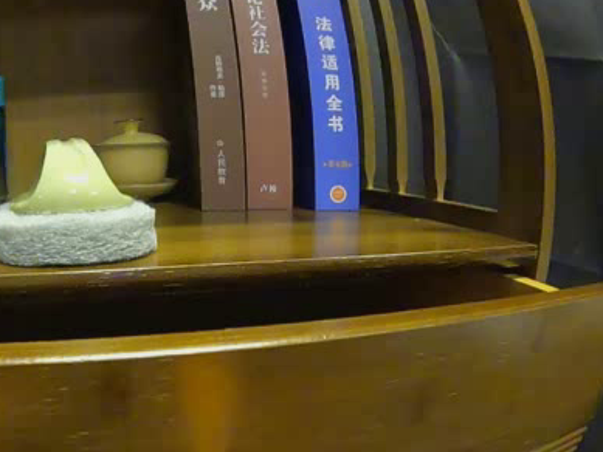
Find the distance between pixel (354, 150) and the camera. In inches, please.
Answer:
Roughly 16.1 in from the viewpoint.
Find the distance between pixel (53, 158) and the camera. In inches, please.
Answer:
Roughly 8.0 in from the viewpoint.
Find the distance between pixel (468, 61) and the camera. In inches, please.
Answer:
Roughly 34.6 in from the viewpoint.
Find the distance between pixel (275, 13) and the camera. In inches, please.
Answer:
Roughly 15.3 in from the viewpoint.
